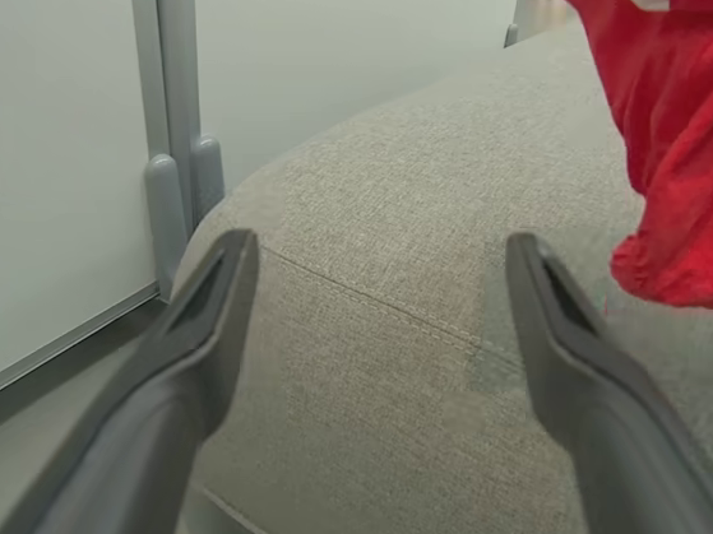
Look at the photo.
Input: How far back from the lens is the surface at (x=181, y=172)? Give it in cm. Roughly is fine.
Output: 71
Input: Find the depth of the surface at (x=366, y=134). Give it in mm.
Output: 470
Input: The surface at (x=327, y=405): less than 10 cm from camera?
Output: Nope
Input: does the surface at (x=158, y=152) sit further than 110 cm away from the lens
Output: Nope
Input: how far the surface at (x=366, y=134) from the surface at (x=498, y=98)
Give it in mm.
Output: 137
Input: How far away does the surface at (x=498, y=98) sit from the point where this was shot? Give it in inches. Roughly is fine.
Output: 21
